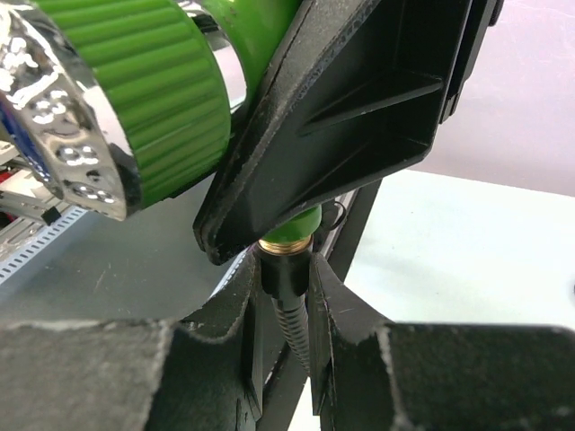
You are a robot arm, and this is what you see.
- How far do you reckon the green faucet @ 154,82 is from the surface at 333,189?
- 6.2 cm
- Give an estimate of the distance between the surface at 535,341 and the surface at 239,418.
- 5.7 cm
- What's the z-distance of the green faucet @ 154,82 from the camera?
- 5.6 cm
- Assess if the surface at 91,167 is at a larger distance from the camera than the surface at 275,224.
- no
- The surface at 535,341 and the surface at 327,96: which of them is farther from the lens?
- the surface at 327,96
